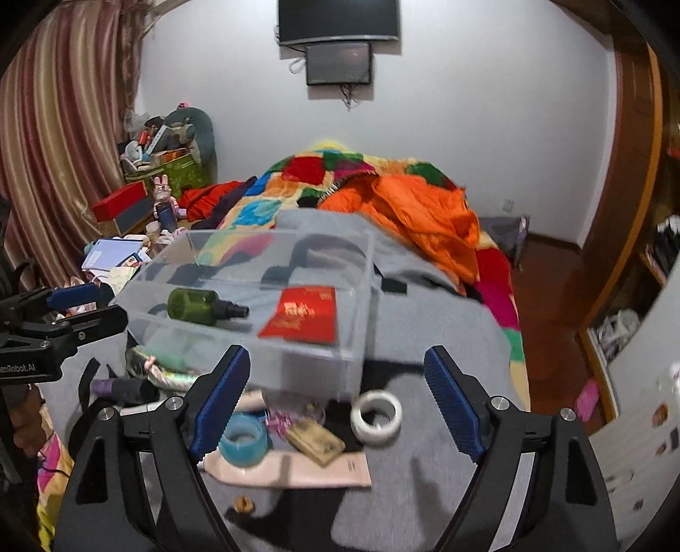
**Question:** What depth does the camera see the pink tube at column 298, row 467 at?
**Answer:** 148 millimetres

**Question:** Please determine how far apart the pink tube at column 298, row 467 and the white tape roll at column 377, row 412 are.
**Answer:** 79 millimetres

**Question:** The orange jacket at column 417, row 221 is how far from the camera?
**Answer:** 465 millimetres

**Question:** Can you tell how far the red envelope at column 302, row 319 is from the camera?
**Answer:** 209 millimetres

**Question:** Camera distance of pixel column 422, row 318?
**Answer:** 270 millimetres

**Question:** Given 100 millimetres, is the green spray bottle at column 200, row 304 nearer the camera than that? Yes or no?
**Answer:** no

**Question:** Is the white tape roll at column 377, row 412 nearer to the camera than pixel column 162, row 128, or the other way round?
**Answer:** the white tape roll at column 377, row 412

